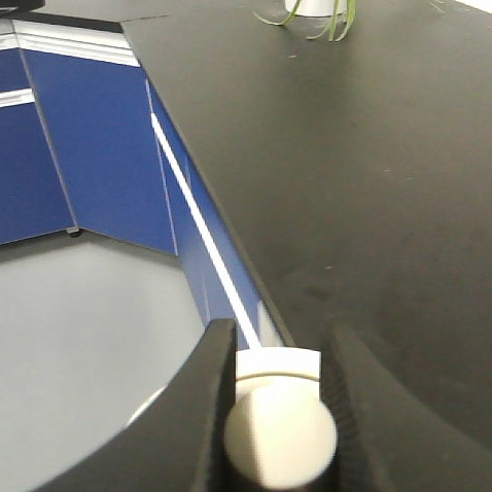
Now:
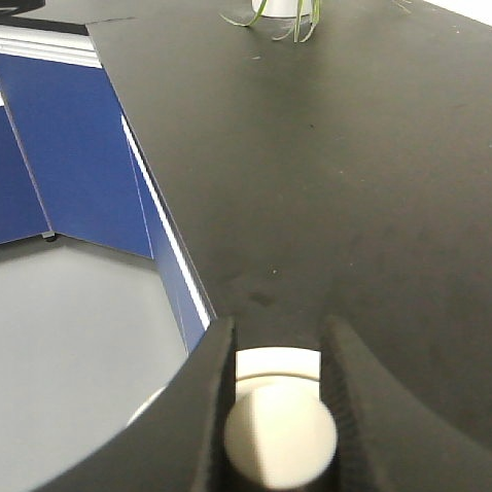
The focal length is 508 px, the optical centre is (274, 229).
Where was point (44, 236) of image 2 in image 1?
[69, 231]
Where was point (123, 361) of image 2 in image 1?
[149, 357]
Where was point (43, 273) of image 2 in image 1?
[69, 268]
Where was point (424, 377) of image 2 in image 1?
[489, 375]
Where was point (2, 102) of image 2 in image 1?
[33, 98]
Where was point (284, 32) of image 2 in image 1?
[318, 31]
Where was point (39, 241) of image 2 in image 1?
[62, 237]
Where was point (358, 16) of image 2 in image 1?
[390, 16]
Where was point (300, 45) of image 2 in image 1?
[335, 44]
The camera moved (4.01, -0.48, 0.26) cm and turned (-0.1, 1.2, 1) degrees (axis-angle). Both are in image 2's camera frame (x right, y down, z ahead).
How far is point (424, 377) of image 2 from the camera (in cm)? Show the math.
Match in image 1: (489, 375)
Lens distortion: small
Without the rotation = (489, 375) rotated by (0.1, -1.2, -1) degrees = (479, 369)
Disparity in x = 479 − 424 = 55 px
Pixels from centre = 479 − 274 = 205 px
Depth = (focal length × move right − pixels from centre × move ahead) ÷ disparity = (508 × 4.01 − 205 × 0.26) ÷ 55 = (2037.08 − 53.3) ÷ 55 = 1983.78 ÷ 55 = 36.1 cm
